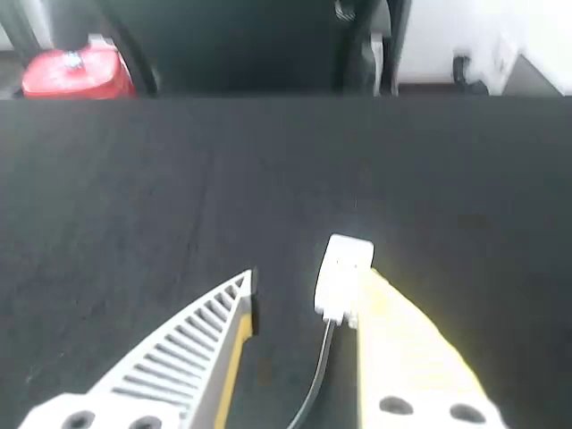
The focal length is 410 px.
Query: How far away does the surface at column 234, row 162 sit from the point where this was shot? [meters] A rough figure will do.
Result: Approximately 0.34 meters
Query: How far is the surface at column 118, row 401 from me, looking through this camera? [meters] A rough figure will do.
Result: Approximately 0.07 meters
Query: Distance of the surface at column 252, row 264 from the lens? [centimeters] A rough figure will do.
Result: Approximately 28 centimeters
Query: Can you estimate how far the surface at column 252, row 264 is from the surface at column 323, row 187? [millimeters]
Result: Approximately 90 millimeters
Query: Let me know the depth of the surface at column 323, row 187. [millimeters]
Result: Approximately 322 millimeters
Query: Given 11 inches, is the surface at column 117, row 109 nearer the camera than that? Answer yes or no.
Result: No
